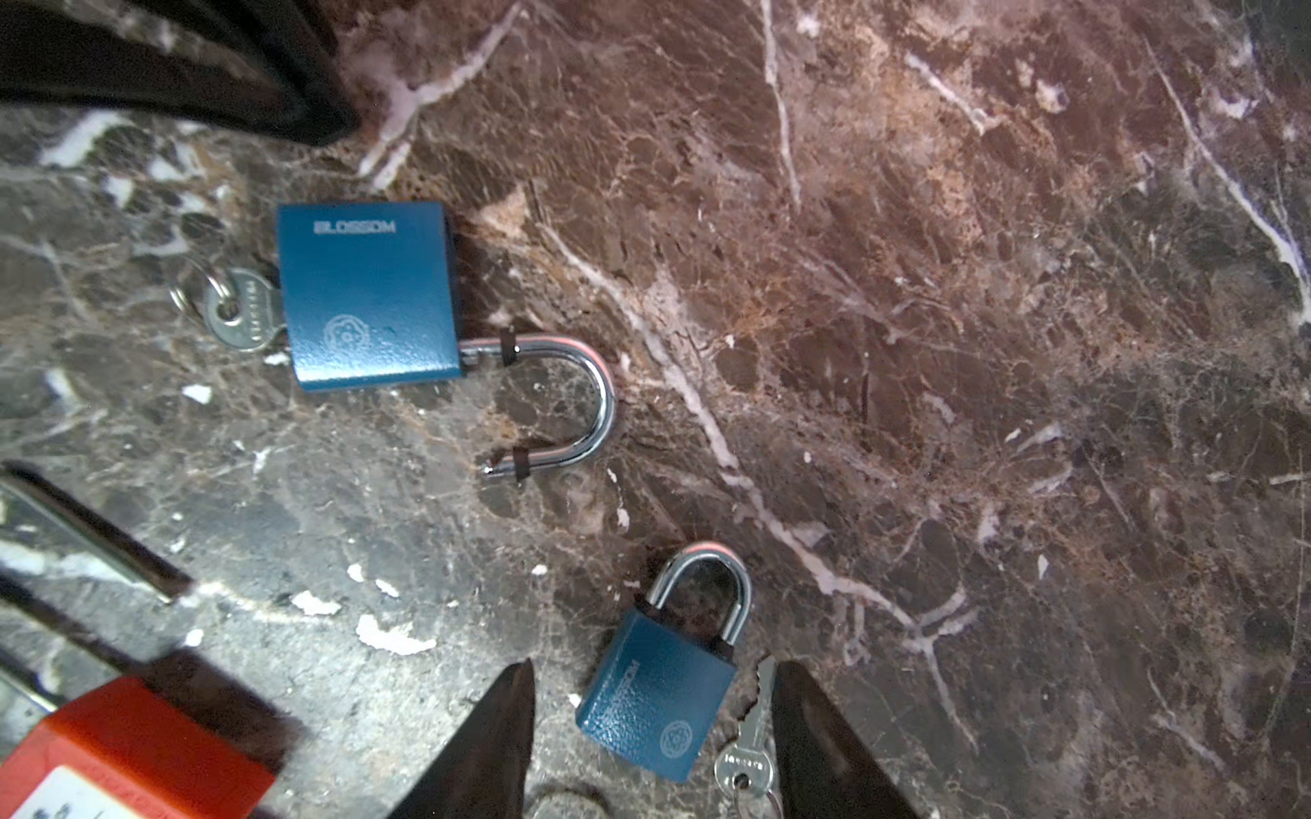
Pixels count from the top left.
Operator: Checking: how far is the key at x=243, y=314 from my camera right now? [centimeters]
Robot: Approx. 12.4 centimeters.
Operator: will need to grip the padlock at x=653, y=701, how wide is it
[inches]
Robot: Approx. 1.5 inches.
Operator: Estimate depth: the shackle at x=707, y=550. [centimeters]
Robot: Approx. 14.2 centimeters.
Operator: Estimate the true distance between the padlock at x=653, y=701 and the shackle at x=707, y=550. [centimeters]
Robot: Approx. 4.2 centimeters.
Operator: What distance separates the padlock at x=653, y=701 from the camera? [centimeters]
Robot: Approx. 13.2 centimeters.
